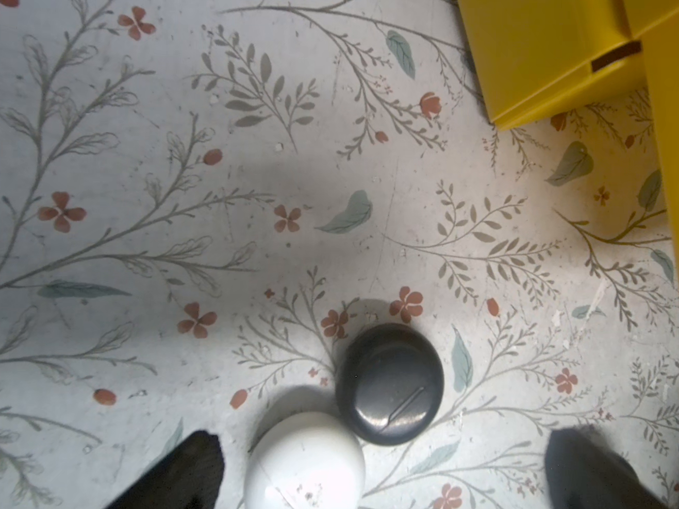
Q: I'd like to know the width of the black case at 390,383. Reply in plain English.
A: About 0.047 m.
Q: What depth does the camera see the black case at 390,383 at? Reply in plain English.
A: Depth: 0.145 m.
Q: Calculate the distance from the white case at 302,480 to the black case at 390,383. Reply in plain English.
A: It comes to 0.048 m.
